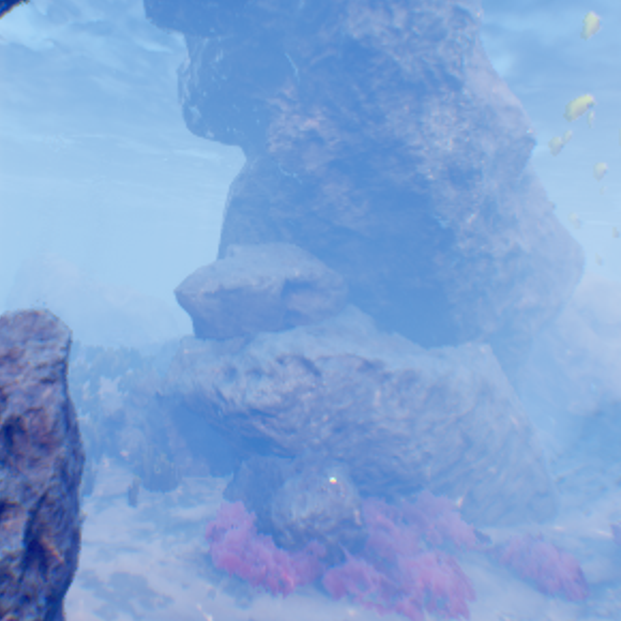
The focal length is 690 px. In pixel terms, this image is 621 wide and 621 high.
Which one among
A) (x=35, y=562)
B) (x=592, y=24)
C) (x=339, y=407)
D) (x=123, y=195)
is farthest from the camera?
(x=123, y=195)

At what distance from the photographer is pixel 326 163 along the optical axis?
15.5m

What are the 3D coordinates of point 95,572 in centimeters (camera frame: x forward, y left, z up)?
(1011, 309, -358)

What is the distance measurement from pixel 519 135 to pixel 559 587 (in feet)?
29.7

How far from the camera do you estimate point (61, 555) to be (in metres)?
5.30

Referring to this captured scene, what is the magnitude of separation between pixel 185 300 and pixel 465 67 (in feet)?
25.8

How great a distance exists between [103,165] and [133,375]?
105 feet

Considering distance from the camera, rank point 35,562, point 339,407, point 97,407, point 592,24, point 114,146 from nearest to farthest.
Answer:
point 35,562
point 339,407
point 592,24
point 97,407
point 114,146

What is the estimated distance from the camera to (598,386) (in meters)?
23.4

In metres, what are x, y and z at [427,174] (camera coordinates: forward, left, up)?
(14.62, -2.39, 2.95)

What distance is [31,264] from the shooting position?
37.3 m

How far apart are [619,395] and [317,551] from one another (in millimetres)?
14523

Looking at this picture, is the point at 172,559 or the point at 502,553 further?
the point at 502,553

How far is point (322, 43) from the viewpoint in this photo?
1444cm

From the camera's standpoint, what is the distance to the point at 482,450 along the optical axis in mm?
15340

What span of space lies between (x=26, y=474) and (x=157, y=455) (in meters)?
9.56

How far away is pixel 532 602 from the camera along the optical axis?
12.9m

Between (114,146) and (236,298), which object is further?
(114,146)

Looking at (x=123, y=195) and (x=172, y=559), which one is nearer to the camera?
(x=172, y=559)

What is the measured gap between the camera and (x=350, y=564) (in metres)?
11.9

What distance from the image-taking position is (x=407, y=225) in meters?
15.7

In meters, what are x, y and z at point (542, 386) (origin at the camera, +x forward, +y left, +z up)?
(23.71, -7.13, -2.11)

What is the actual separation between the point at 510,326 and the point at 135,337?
17.7 m
